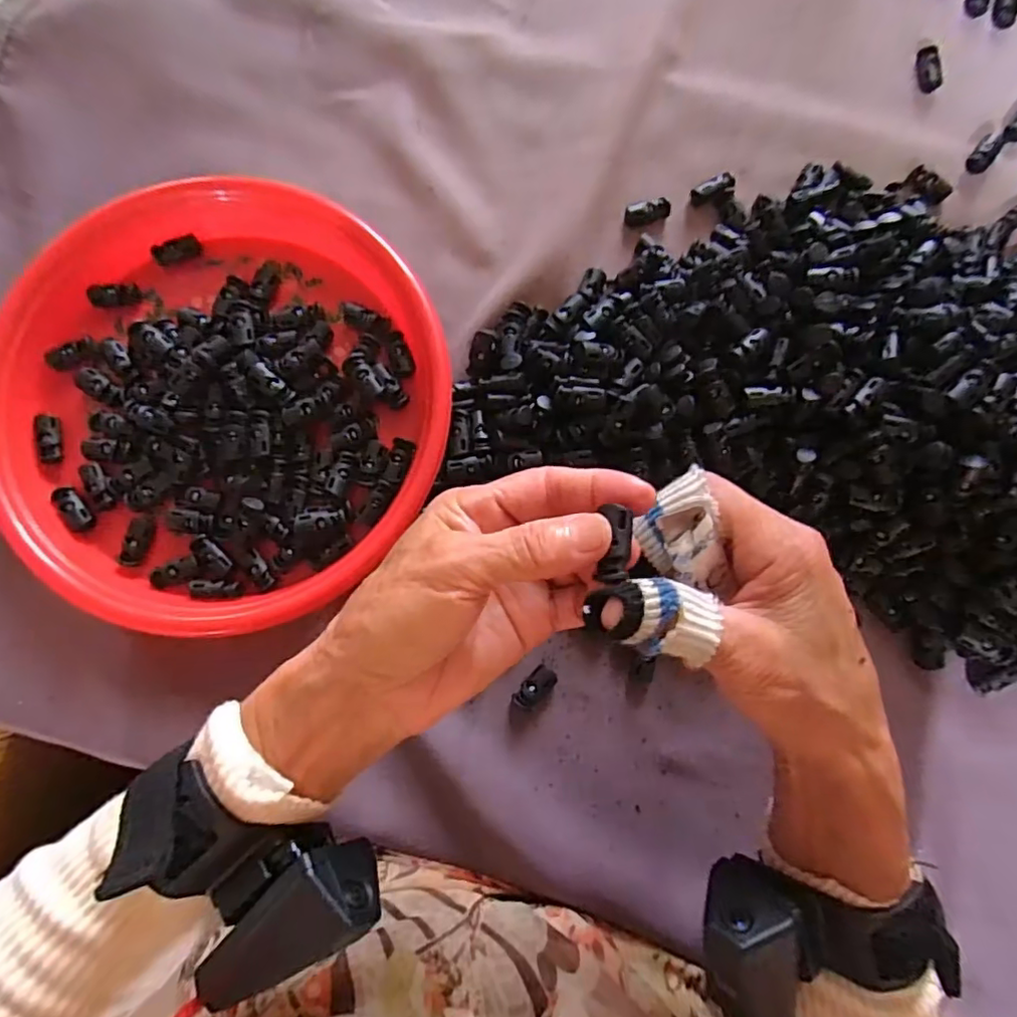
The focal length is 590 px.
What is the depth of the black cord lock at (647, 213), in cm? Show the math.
Edge pixels: (622, 220), (671, 206)
Physical span ~ 3.2 cm
Span in the image = sqrt((671 - 622)**2 + (220 - 206)**2) = 51 px
Depth = focal length * physical span / span in the image = 590 * 3.2 / 51 = 37.0 cm
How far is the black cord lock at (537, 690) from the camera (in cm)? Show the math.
Edge pixels: (550, 668), (520, 709)
Physical span ~ 2.8 cm
Span in the image = sqrt((550 - 520)**2 + (709 - 668)**2) = 51 px
Depth = focal length * physical span / span in the image = 590 * 2.8 / 51 = 32.4 cm
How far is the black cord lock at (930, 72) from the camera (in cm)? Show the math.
Edge pixels: (925, 45), (931, 93)
Physical span ~ 3.2 cm
Span in the image = sqrt((931 - 925)**2 + (93 - 45)**2) = 48 px
Depth = focal length * physical span / span in the image = 590 * 3.2 / 48 = 39.3 cm
